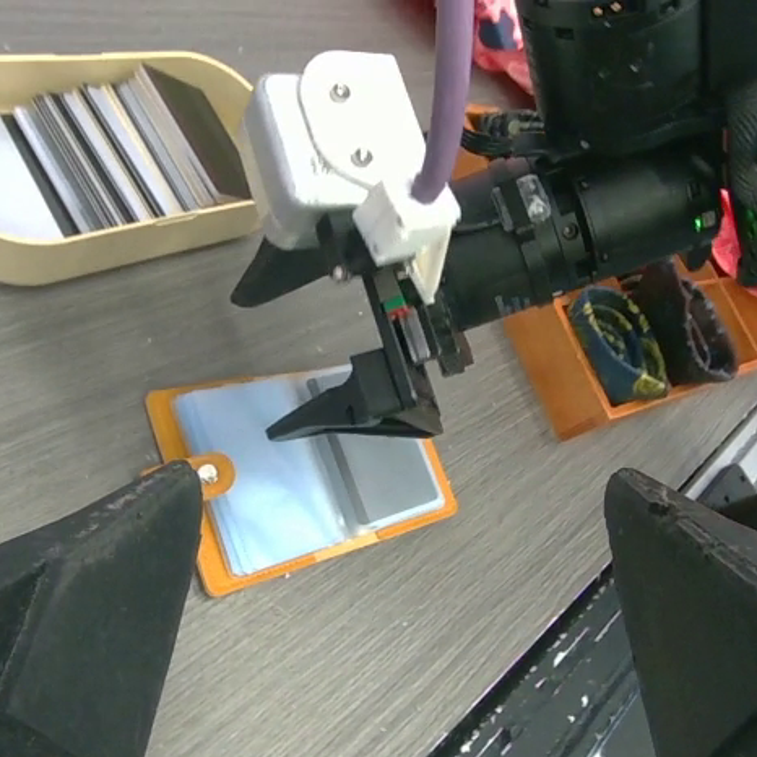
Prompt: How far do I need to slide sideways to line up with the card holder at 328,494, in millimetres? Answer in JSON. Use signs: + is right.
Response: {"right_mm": -41}

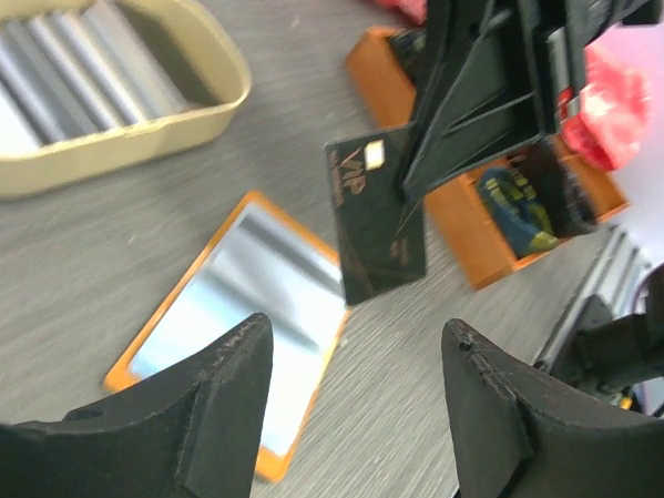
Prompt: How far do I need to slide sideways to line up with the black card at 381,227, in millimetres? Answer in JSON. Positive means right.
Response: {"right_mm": 12}

